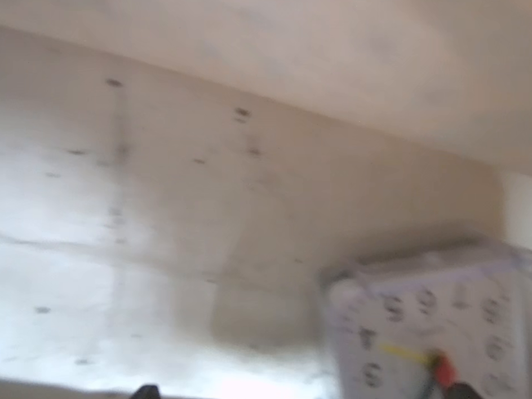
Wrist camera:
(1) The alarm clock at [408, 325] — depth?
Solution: 115 millimeters
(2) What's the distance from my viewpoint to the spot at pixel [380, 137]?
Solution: 117 millimeters
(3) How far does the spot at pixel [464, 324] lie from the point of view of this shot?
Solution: 115 millimeters
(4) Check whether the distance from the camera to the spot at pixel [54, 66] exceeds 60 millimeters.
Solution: yes
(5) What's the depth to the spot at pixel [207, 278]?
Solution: 121 millimeters
